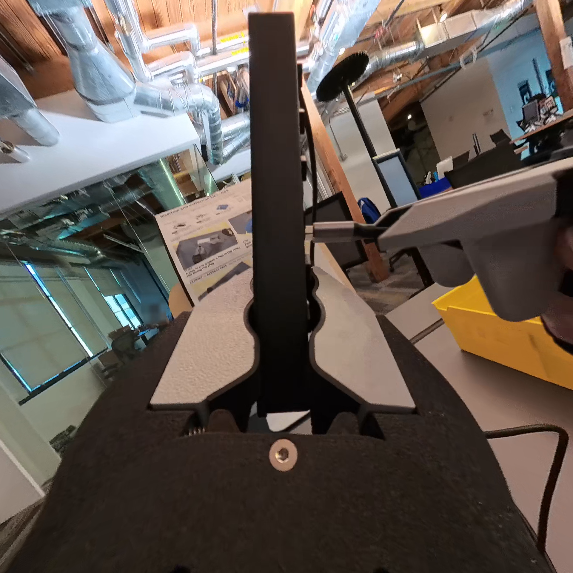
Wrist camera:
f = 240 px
The spot at pixel column 289, row 247 lies at roughly 0.10 m from the camera.
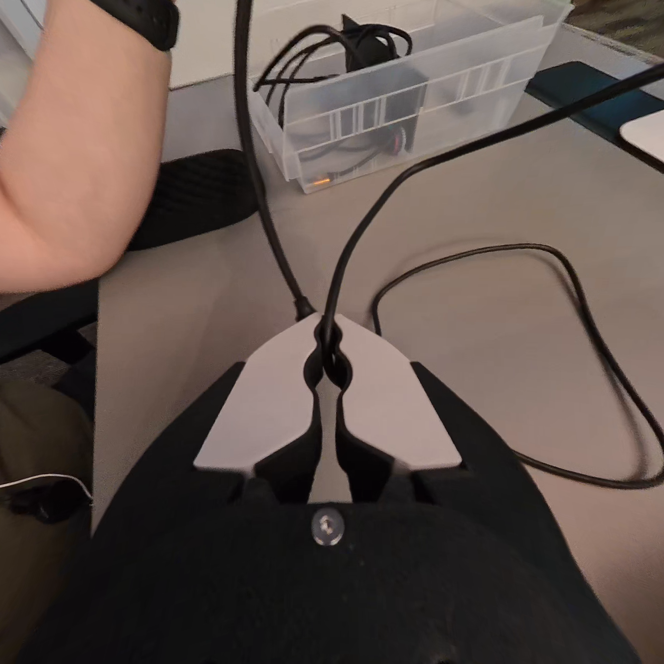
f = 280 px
The spot at pixel column 621, row 192 lies at roughly 0.28 m from the camera.
